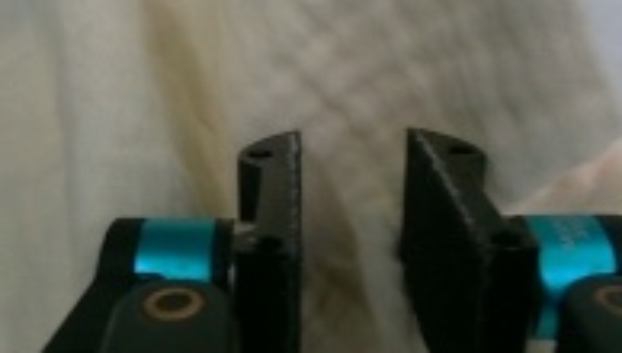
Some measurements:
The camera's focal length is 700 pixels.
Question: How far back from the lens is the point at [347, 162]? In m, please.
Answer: 0.100 metres

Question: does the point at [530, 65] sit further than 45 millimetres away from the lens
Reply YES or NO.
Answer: YES

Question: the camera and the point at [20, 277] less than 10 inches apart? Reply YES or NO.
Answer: YES

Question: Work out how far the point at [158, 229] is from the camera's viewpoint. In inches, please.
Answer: 3.1 inches

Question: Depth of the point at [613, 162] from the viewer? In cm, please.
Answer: 9.8 centimetres

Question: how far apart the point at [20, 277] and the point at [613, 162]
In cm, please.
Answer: 9.2 centimetres

